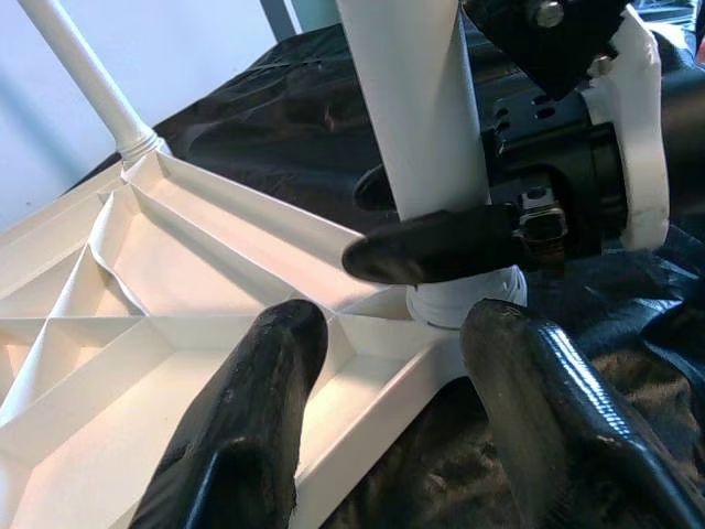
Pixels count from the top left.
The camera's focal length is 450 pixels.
- Depth to the surface at [578, 160], please. In centimetres, please.
- From where the picture was taken, the surface at [578, 160] is about 12.8 centimeters away.
- How far off is the surface at [55, 122] from the surface at [436, 349]? In centimetres, please.
- The distance of the surface at [436, 349] from the surface at [55, 122] is about 69.9 centimeters.
- Depth of the surface at [94, 328] from the viewer? In centimetres, please.
- The surface at [94, 328] has a depth from the camera of 26.2 centimeters.
- Where along the depth axis is the surface at [55, 122], counting from the camera? In centimetres, please.
- The camera is separated from the surface at [55, 122] by 64.3 centimeters.
- Which object, the surface at [97, 287] or the surface at [114, 389], has more distance to the camera?
- Of the pair the surface at [97, 287] and the surface at [114, 389], the one farther out is the surface at [97, 287].
- Checking: how far is the surface at [114, 215] from my camera right now? In centimetres, please.
- Relative to the camera, the surface at [114, 215] sits at a depth of 39.1 centimeters.
